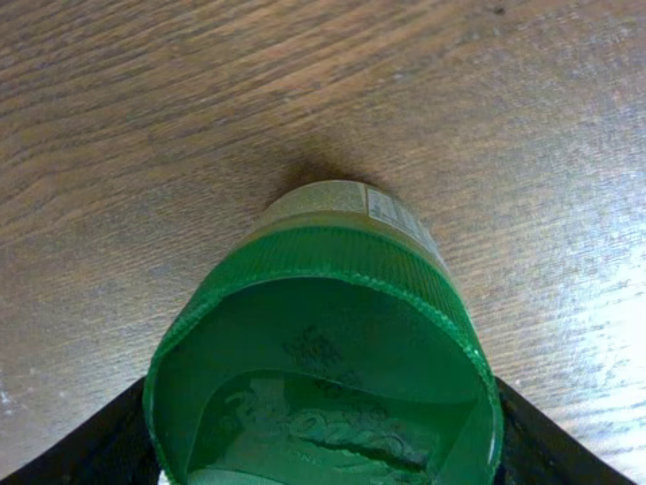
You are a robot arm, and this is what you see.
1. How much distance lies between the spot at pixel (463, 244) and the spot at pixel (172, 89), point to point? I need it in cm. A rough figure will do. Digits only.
11
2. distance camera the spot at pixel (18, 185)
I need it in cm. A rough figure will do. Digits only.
16
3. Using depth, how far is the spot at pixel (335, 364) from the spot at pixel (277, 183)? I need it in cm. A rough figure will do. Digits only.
8
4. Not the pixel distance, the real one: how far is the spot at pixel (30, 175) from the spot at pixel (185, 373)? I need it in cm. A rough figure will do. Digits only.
12
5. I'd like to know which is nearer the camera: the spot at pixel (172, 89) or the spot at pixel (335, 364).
spot at pixel (335, 364)
